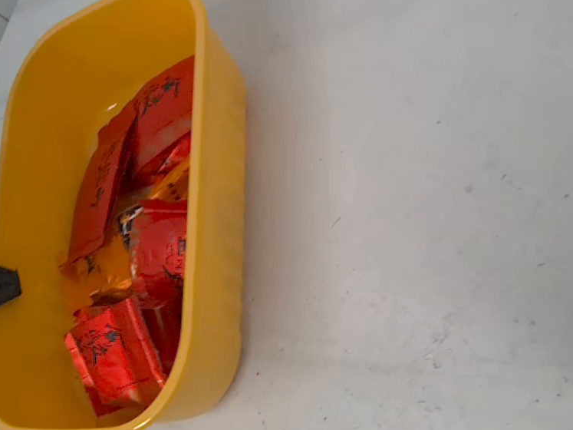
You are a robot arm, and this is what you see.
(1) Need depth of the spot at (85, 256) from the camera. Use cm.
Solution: 34.0 centimetres.
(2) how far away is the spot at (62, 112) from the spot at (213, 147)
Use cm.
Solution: 17.0 centimetres.
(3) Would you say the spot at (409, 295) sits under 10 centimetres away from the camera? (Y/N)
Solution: N.
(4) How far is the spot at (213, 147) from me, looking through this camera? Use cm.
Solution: 27.5 centimetres.
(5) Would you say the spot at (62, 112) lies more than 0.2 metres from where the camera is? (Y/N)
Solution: Y.
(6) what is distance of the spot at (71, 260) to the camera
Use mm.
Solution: 349 millimetres.
